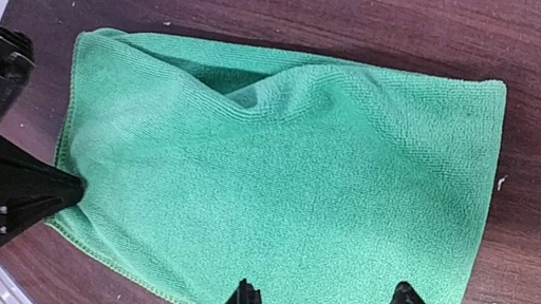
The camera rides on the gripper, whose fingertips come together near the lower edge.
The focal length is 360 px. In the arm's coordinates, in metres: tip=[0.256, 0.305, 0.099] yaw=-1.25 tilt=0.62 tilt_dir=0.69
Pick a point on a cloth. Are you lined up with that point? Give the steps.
Cloth: pixel (323, 179)
Where the gripper would land, going straight down: (363, 244)
Gap right in the picture ~ -0.019 m
Gap up in the picture ~ 0.033 m
Picture right, in the arm's axes = (cos(yaw), sin(yaw)) = (cos(-1.25), sin(-1.25)) = (0.315, -0.949)
Picture up, in the arm's axes = (-sin(yaw), cos(yaw)) = (0.949, 0.315)
Move = gap right * picture right + gap up * picture up = -0.019 * (0.315, -0.949) + 0.033 * (0.949, 0.315) = (0.025, 0.028) m
New position = tip + move = (0.256, 0.305) + (0.025, 0.028) = (0.281, 0.333) m
Distance to move = sqrt(0.025**2 + 0.028**2) = 0.038 m
Lined up (within 0.02 m)? 0.038 >= 0.02, so no
